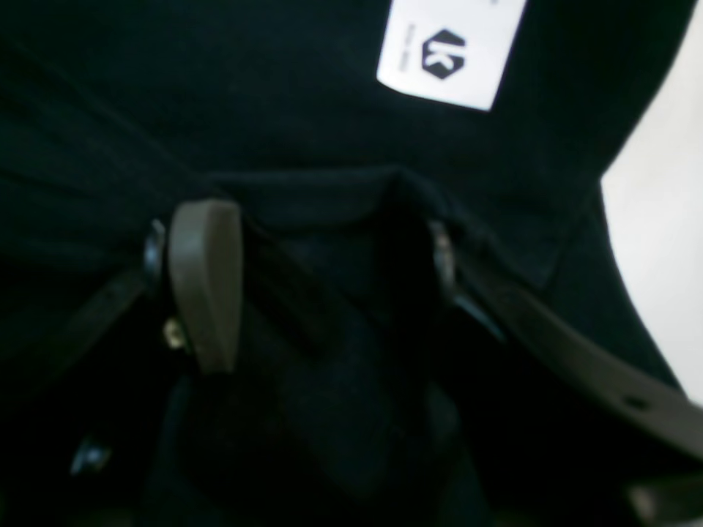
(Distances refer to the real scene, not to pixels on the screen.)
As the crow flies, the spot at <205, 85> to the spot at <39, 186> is 6.0cm.
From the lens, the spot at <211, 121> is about 12.6cm away.
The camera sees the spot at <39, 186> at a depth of 11.4cm.
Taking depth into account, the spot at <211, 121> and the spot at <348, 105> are 4.5cm apart.
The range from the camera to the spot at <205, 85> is 12.5cm.
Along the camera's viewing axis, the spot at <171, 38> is 12.4cm out.
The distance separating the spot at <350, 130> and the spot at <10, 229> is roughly 10.9cm.
